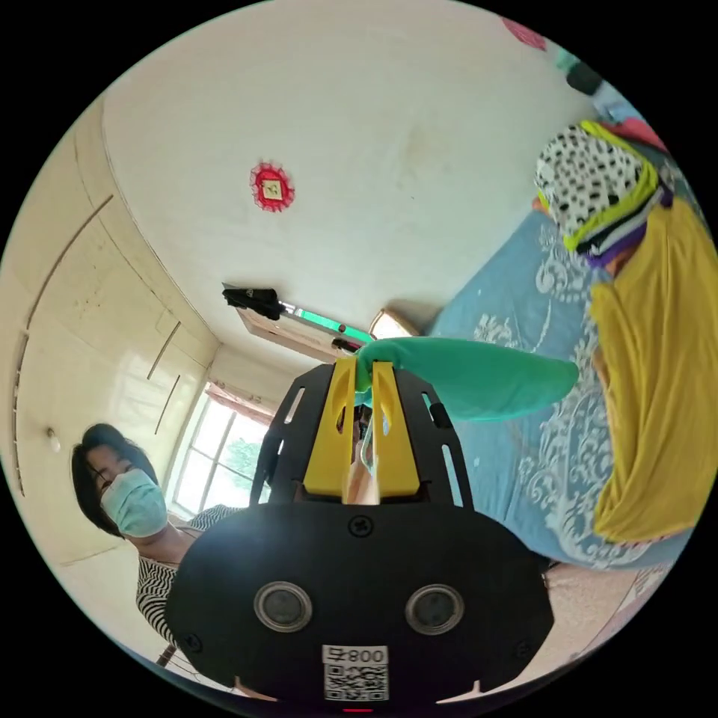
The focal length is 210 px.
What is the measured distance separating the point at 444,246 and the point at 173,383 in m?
4.693

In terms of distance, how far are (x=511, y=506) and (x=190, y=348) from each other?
15.830 feet

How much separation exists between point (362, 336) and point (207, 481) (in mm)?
4867

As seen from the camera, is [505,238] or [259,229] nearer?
[505,238]

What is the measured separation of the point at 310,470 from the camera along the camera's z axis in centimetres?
6.3

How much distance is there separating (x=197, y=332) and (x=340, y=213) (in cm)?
393.8

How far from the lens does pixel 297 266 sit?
153.9 cm

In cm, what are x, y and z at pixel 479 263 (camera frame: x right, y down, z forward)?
(70.4, -58.2, 101.8)

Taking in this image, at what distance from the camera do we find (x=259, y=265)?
163.0 cm

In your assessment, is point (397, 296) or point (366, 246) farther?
point (397, 296)

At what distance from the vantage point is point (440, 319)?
1.409m

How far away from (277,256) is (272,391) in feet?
11.099

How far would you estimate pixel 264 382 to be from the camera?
430.0cm

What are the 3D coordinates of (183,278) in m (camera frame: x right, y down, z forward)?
(-2.513, -1.213, 2.198)

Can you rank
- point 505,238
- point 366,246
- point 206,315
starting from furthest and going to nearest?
point 206,315 > point 366,246 > point 505,238

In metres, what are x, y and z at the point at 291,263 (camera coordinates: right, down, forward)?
(-0.549, -0.806, 1.523)

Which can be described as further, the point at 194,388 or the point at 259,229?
the point at 194,388

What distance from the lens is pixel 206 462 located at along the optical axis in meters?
3.757

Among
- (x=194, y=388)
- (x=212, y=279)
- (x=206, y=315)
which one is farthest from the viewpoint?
(x=194, y=388)

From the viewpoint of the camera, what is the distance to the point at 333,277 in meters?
1.542

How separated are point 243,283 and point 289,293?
603 mm

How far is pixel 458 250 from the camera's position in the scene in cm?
100.2

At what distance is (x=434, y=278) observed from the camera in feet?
4.098
